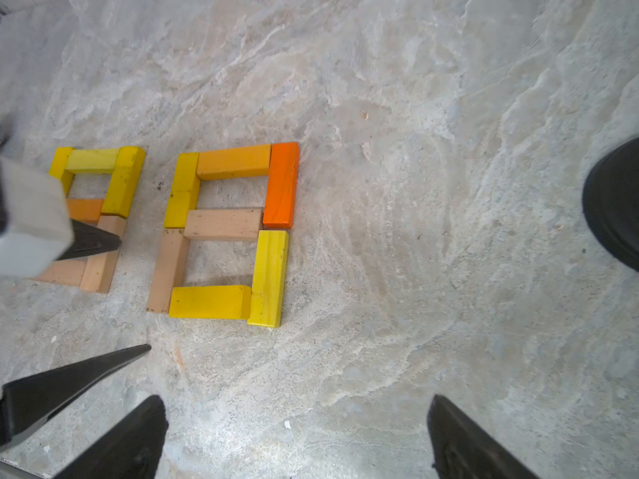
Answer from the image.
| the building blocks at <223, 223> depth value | 28.1 cm. |
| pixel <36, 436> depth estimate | 25.5 cm. |
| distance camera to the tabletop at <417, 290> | 24.9 cm. |
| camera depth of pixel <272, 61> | 35.3 cm. |
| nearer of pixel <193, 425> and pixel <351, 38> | Pixel <193, 425>. |
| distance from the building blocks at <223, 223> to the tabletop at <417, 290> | 20.2 cm. |
